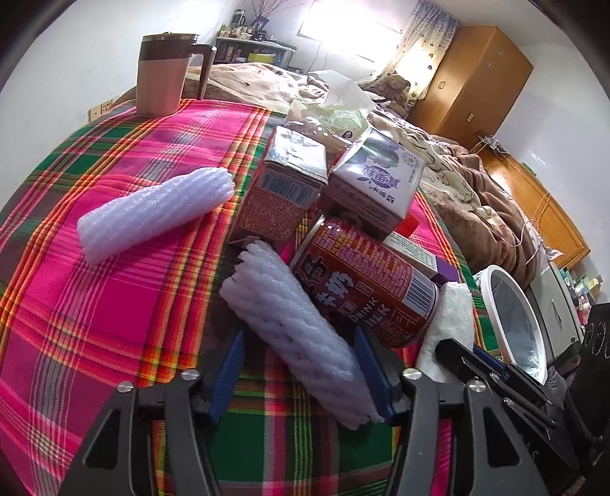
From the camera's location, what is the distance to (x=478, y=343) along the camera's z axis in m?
0.181

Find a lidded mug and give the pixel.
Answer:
(164, 73)

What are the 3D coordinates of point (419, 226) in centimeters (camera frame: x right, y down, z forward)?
(14.5, -5.2, 26.2)

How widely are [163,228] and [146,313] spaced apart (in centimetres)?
5.3

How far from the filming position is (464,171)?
3.112 ft

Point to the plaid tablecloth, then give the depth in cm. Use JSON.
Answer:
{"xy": [114, 305], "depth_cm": 9.8}

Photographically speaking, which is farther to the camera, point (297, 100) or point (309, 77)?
point (309, 77)

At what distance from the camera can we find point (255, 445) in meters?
0.085

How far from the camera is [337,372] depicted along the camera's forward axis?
9.7cm

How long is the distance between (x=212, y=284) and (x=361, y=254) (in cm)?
8.5

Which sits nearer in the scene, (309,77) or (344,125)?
(344,125)

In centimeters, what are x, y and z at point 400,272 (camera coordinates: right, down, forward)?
(5.2, 0.2, 11.9)

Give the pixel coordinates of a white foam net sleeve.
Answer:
(294,328)

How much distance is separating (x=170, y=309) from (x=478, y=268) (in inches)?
32.54

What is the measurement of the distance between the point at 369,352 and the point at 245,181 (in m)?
0.171

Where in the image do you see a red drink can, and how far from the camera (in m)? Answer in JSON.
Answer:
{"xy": [366, 282], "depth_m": 0.115}

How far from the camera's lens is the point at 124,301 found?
0.102m

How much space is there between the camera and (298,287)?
0.381 ft

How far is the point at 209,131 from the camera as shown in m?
0.237

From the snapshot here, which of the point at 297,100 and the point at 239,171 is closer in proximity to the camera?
the point at 239,171

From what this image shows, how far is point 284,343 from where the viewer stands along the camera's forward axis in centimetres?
10.4
